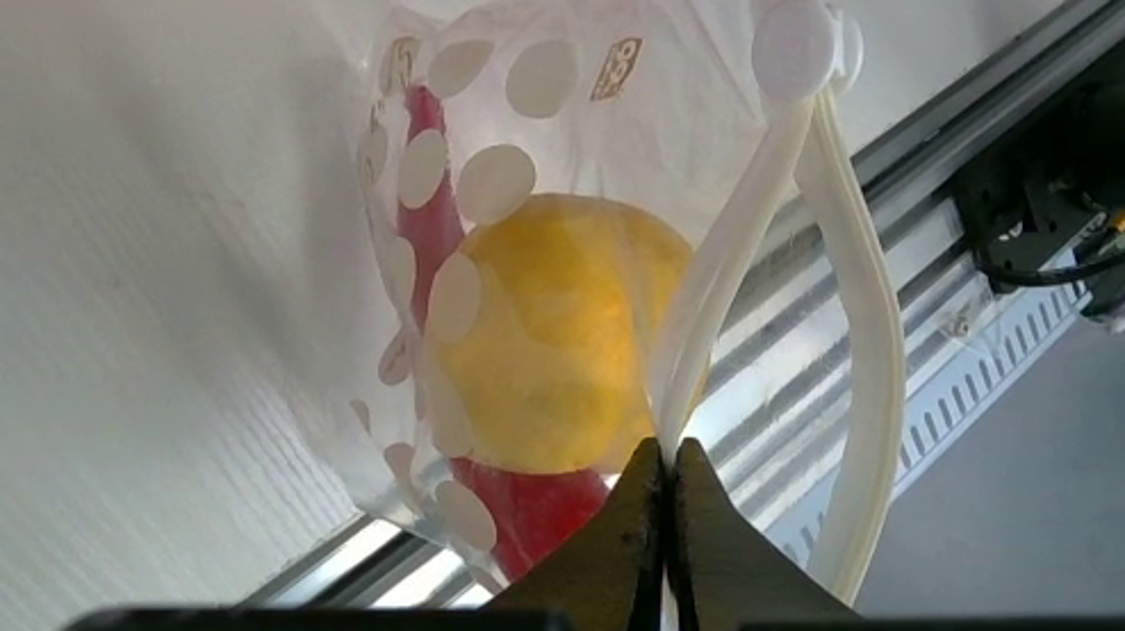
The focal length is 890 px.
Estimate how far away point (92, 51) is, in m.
0.24
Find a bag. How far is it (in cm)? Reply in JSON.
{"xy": [575, 162], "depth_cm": 18.4}
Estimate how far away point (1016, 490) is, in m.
0.48
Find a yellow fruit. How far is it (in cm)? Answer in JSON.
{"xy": [581, 272], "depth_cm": 17.8}
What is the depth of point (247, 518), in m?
0.28
